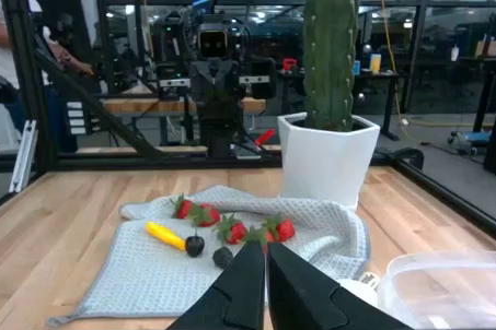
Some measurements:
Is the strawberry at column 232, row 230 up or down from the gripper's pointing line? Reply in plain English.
For pointing at the strawberry at column 232, row 230, the required vertical shift in the end effector's frame is down.
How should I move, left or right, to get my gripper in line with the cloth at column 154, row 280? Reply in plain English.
Horizontally, the cloth at column 154, row 280 is offset from the gripper to the left.
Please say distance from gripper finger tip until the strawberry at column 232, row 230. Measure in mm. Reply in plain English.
The Euclidean distance from the gripper fingertips to the strawberry at column 232, row 230 is 345 mm.
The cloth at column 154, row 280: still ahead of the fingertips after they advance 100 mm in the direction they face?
yes
